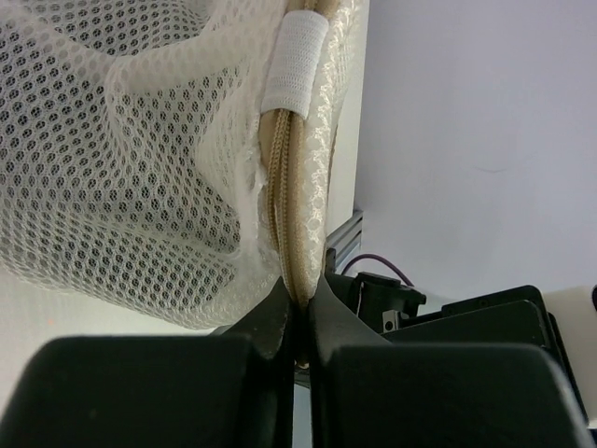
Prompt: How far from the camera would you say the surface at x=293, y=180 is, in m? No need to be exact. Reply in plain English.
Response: The camera sees the surface at x=293, y=180 at a depth of 0.11 metres.

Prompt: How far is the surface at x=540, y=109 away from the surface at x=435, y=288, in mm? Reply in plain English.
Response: The estimated distance from the surface at x=435, y=288 to the surface at x=540, y=109 is 384 millimetres.

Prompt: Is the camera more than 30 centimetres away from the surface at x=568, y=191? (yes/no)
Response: Yes.

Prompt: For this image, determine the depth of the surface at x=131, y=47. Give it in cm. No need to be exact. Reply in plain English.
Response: Measured from the camera, the surface at x=131, y=47 is 17 centimetres away.

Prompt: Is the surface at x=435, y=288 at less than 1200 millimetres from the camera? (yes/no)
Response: Yes.

